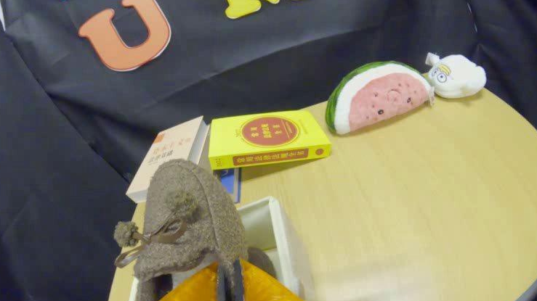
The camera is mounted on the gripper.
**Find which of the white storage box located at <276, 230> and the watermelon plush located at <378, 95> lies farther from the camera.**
The watermelon plush

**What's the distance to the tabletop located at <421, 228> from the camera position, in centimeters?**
28 cm

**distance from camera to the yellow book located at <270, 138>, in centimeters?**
52 cm

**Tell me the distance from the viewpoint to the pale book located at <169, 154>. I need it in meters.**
0.58 m

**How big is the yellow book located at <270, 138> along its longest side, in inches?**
11 in

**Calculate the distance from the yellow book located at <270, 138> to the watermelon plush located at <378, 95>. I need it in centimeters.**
29 cm

